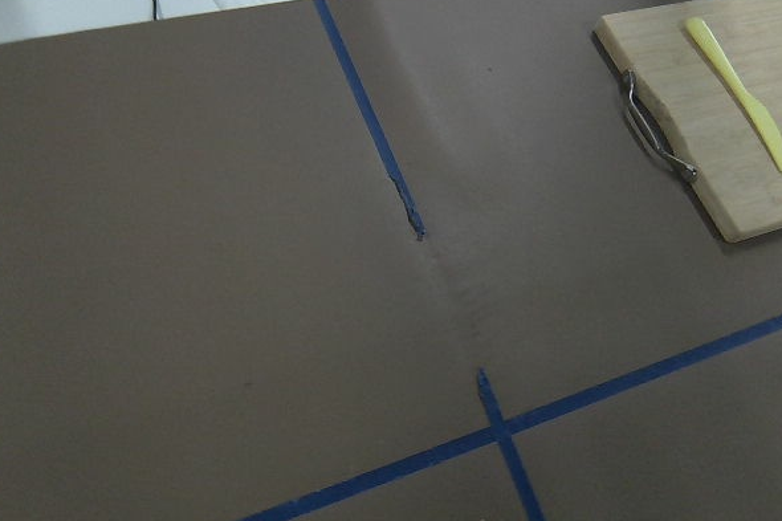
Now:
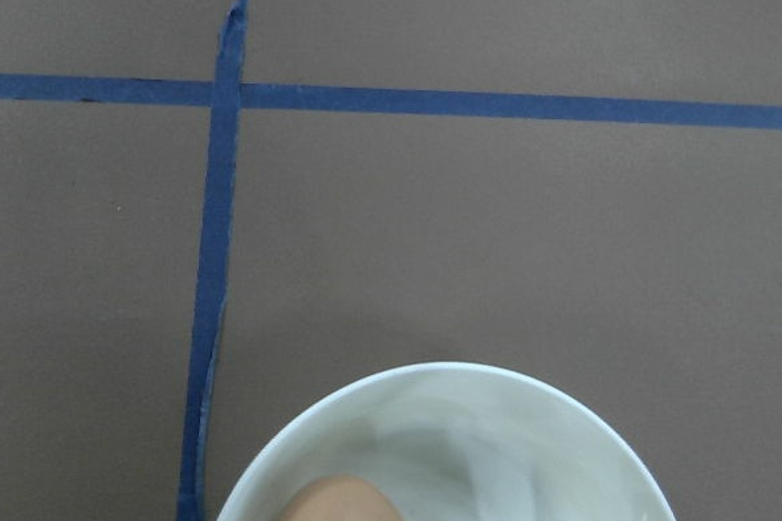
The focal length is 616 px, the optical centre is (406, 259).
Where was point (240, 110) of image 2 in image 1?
[512, 436]
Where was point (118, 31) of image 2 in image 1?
[430, 415]
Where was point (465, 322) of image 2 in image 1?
[670, 510]
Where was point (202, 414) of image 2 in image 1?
out of view
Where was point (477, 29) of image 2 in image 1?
[599, 342]
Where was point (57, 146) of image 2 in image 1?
[434, 496]
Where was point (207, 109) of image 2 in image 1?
[495, 443]
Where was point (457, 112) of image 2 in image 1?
[612, 394]
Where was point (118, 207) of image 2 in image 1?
[481, 519]
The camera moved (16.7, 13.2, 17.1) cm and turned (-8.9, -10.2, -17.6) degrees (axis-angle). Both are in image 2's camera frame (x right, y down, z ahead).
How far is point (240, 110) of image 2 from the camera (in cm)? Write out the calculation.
Same point in image 1: (512, 436)
Lens distortion: small
Corrected for the turn = (512, 436) rotated by (8.9, 10.2, 17.6) degrees = (577, 382)
Shift in x = 577 - 240 = 337 px
Pixels from centre = 577 - 406 = 171 px
Depth = (focal length × move right - pixels from centre × move ahead) / shift = (616 × 16.7 - 171 × 17.1) / 337 = (10287.2 - 2924.1) / 337 = 7363.1 / 337 = 21.8 cm
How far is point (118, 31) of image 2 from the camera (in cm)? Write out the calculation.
Same point in image 1: (430, 415)
Lens distortion: small
Corrected for the turn = (430, 415) rotated by (8.9, 10.2, 17.6) degrees = (504, 336)
Shift in x = 504 - 118 = 386 px
Pixels from centre = 504 - 406 = 98 px
Depth = (focal length × move right - pixels from centre × move ahead) / shift = (616 × 16.7 - 98 × 17.1) / 386 = (10287.2 - 1675.8) / 386 = 8611.4 / 386 = 22.3 cm
